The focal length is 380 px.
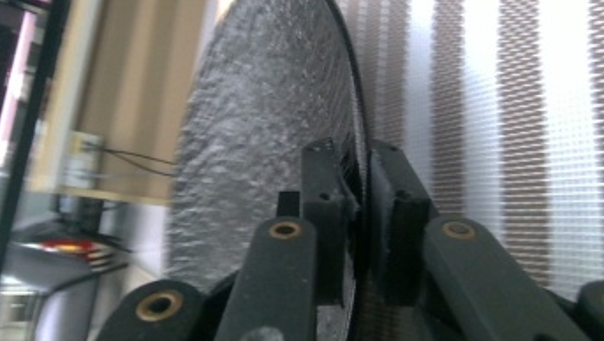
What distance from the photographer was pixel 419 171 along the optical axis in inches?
4.97

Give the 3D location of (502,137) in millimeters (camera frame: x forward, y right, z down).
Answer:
(105, 56, -9)

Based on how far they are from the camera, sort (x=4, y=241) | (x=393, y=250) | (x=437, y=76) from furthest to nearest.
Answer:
(x=4, y=241) > (x=437, y=76) > (x=393, y=250)

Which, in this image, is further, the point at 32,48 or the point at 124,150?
the point at 32,48

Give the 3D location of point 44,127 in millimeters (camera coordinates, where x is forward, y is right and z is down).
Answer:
(1092, -737, -124)

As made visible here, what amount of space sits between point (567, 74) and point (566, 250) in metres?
0.04

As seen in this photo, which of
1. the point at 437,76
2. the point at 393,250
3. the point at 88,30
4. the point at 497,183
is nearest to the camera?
the point at 393,250

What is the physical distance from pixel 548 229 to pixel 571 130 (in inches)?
0.98

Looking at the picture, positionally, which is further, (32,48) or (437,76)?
(32,48)

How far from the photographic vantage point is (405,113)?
0.13m

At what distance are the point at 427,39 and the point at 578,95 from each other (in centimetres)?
5.5

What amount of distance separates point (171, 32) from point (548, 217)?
1369 millimetres

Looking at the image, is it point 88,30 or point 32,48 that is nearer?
point 88,30

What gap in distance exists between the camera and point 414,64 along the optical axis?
5.31 inches

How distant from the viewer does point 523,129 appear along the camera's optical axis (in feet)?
0.33

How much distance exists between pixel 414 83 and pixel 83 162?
121.9 cm

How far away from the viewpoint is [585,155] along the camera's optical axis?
88 mm

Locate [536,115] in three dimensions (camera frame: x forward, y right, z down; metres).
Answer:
(0.099, 0.062, -0.015)

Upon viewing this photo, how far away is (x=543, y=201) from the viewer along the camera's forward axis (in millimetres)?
94

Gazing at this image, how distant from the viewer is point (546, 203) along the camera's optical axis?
94 mm

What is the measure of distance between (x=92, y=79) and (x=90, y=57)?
0.231 ft

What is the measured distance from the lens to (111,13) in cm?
119.5

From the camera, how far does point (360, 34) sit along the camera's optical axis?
0.16 meters
